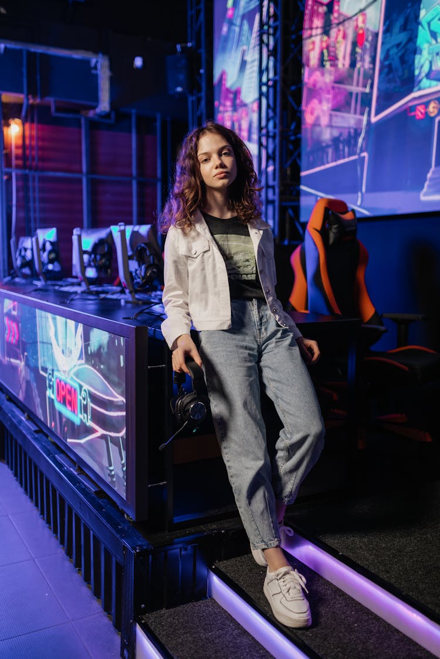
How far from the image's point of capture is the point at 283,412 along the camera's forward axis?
172 centimetres

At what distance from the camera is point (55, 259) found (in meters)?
4.34

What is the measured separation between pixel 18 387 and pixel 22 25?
5.24 m

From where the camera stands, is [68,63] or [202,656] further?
[68,63]

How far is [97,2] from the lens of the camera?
759cm

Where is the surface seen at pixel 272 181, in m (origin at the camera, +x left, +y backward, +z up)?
(-0.50, -5.69, 1.42)

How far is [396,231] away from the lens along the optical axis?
4.25 metres

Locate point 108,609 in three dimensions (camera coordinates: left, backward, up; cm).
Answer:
(39, -208, -98)

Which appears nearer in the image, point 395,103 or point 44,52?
point 395,103

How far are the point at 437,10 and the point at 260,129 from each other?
222 centimetres

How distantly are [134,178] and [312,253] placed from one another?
6120 millimetres

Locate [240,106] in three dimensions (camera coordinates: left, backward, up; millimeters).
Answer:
(-208, -6113, 2299)

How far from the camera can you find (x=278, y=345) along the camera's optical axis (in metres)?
1.76

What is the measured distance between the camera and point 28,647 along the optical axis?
1872mm

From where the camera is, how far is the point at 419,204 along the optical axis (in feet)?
13.0

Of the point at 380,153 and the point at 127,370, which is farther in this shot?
the point at 380,153

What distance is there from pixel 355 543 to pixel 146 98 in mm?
6918

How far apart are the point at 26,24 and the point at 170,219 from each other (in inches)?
242

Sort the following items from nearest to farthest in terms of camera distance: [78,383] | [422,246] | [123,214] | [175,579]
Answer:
[175,579]
[78,383]
[422,246]
[123,214]

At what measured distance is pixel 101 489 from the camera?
223 cm

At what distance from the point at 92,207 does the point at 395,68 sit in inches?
206

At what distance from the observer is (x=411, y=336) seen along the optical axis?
4.11 meters

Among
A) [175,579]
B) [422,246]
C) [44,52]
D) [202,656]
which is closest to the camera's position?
[202,656]
